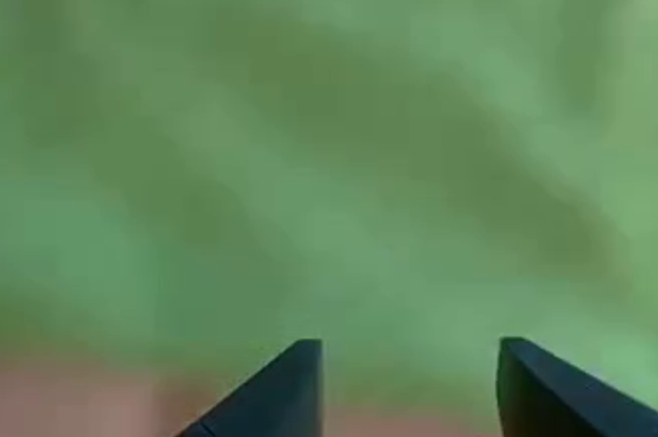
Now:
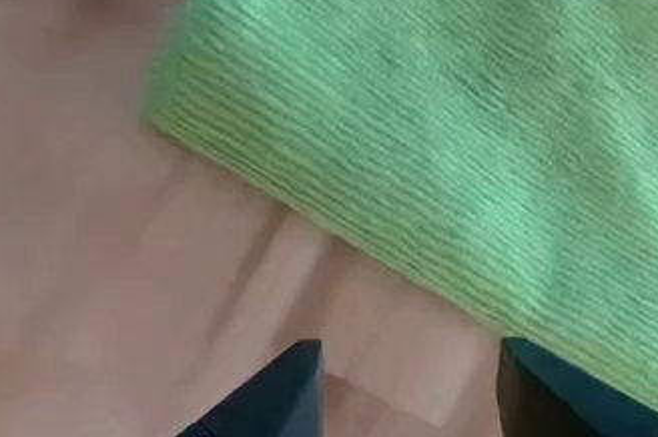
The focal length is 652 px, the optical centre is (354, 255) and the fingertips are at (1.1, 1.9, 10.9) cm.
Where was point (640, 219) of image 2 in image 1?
[252, 208]
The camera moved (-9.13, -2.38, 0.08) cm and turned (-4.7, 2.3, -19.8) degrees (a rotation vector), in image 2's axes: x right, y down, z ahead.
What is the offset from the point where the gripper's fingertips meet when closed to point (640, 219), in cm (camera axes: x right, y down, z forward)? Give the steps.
In image 1: (252, 208)
Lens distortion: small
With the camera's turn undone = (252, 208) rotated by (4.7, -2.3, 19.8) degrees = (256, 117)
Parallax in x = 256 - 640 = -384 px
Pixels from centre = 256 - 354 = -98 px
Depth = (focal length × move right - pixels from centre × move ahead) / parallax = (652 × (-9.13) - (-98) × 0.08) / (-384) = (-5952.76 - (-7.84)) / (-384) = -5944.92 / (-384) = 15.5 cm
Right of the camera = (x - centre x) × depth / focal length = (640 - 354) × 15.5 / 652 = 6.8 cm
Down from the camera = (y - centre y) × depth / focal length = (219 - 255) × 15.5 / 652 = -0.9 cm
From the fingertips = (right, down, depth) - fingertips = (6.8, -0.9, 15.5) - (1.1, 1.9, 10.9) = (5.7, -2.8, 4.6) cm
Would closing now pinch that exact spot? no
